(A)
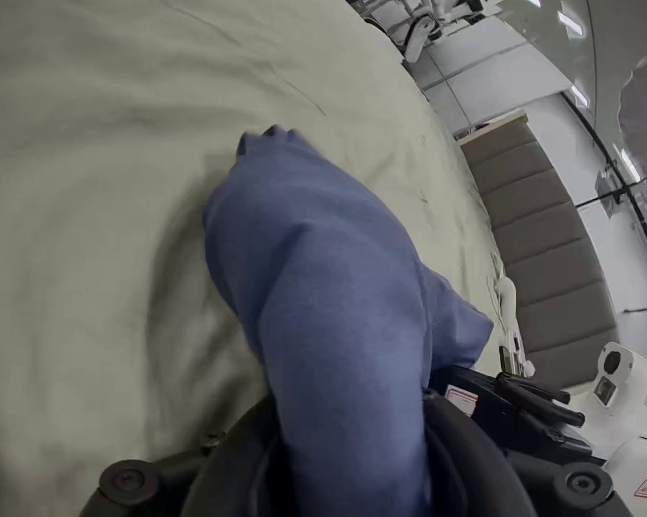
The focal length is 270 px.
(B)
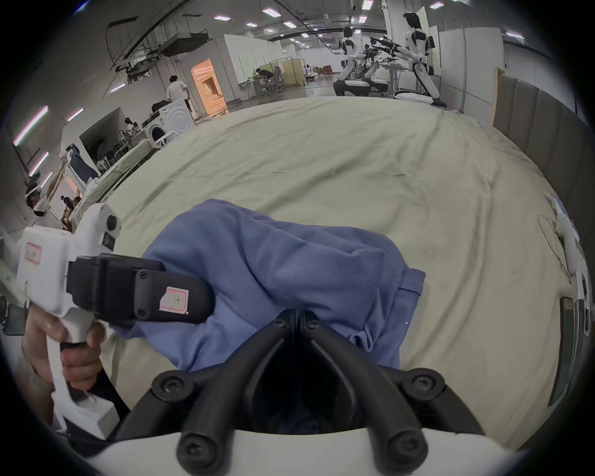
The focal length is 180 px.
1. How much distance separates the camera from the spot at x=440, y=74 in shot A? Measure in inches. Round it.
108 inches
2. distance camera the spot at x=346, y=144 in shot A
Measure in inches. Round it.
7 inches
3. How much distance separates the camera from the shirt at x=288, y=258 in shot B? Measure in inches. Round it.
5 inches
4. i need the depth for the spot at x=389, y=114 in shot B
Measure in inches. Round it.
15 inches
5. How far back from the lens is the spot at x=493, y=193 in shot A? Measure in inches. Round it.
36 inches
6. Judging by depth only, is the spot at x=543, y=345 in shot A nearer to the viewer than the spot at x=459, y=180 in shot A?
Nope
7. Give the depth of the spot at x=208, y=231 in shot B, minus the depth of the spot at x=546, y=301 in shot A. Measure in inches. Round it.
-21 inches
